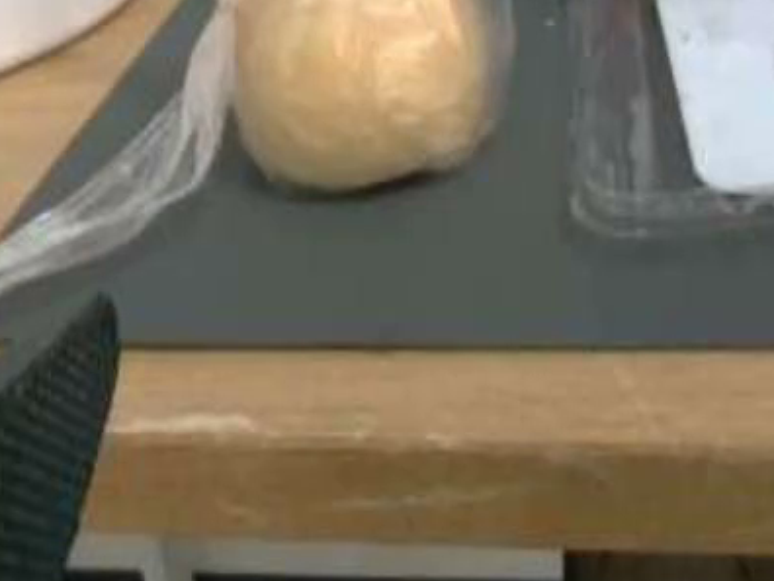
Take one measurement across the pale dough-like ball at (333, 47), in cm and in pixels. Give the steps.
Real size ~ 7.3 cm
Edges: (237, 69), (485, 14)
Size in pixels = sqrt((485 - 237)**2 + (69 - 14)**2) = 254 px
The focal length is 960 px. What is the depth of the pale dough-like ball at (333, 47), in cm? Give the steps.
Distance from the camera = focal length * real size / size in pixels = 960 * 7.3 / 254 = 27.6 cm
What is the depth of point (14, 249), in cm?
24.2
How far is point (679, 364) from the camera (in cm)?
21.3
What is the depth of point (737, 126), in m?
0.28
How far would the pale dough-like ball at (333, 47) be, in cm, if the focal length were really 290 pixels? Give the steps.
Distance from the camera = focal length * real size / size in pixels = 290 * 7.3 / 254 = 8.3 cm
